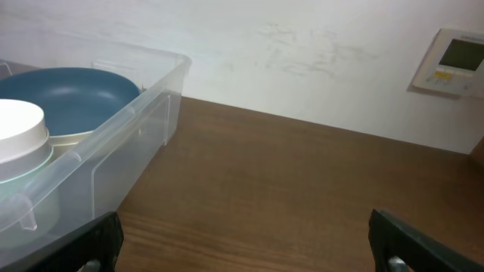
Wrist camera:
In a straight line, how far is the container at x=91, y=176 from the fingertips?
171mm
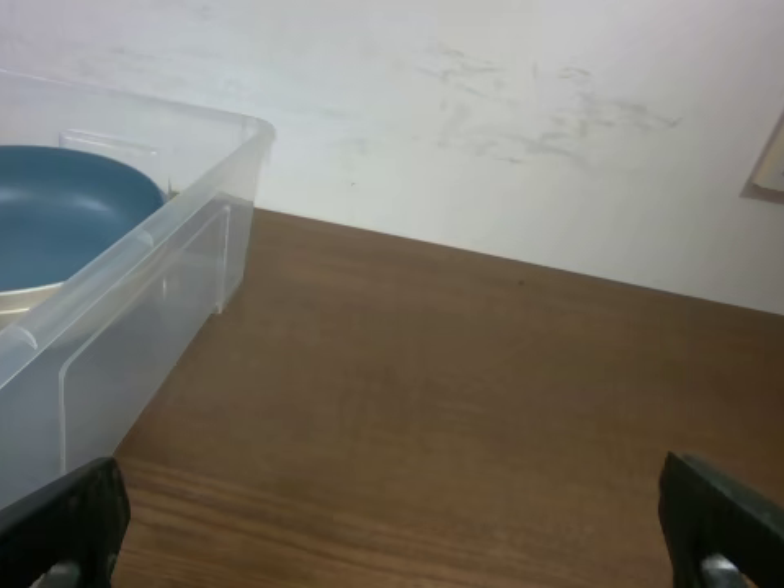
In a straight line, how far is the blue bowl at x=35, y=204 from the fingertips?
448mm
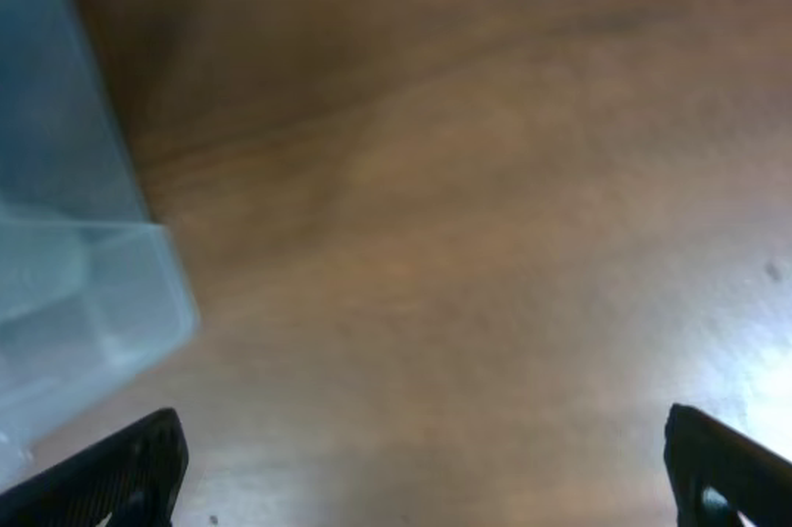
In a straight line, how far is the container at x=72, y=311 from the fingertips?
314mm
